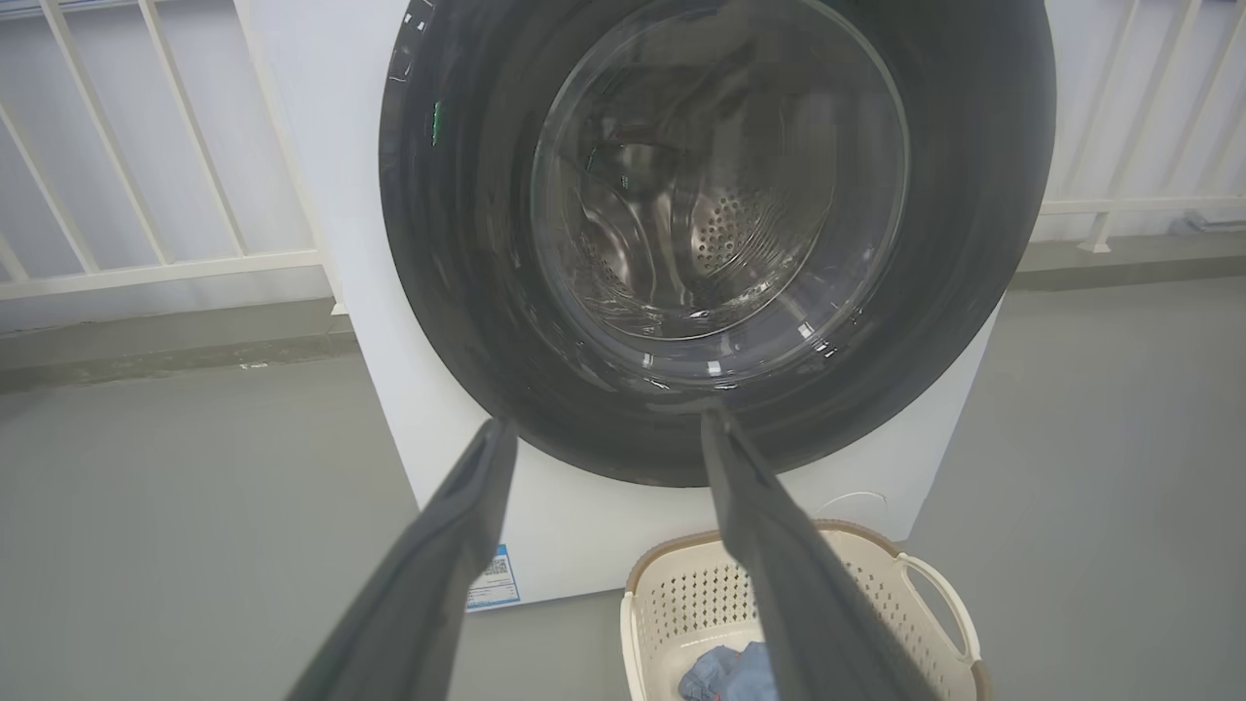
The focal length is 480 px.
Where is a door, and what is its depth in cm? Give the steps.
Position in the image: (457, 242)
Opposite edges: (390, 243), (1026, 243)
Size in the image = 1026 - 390 = 636 px
True size ≈ 46.3 cm
Depth = focal length × true size / size in the image = 480 × 46.3 / 636 = 34.9 cm
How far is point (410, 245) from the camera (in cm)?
31.6
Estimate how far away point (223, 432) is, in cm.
88.2
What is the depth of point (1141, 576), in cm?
54.0
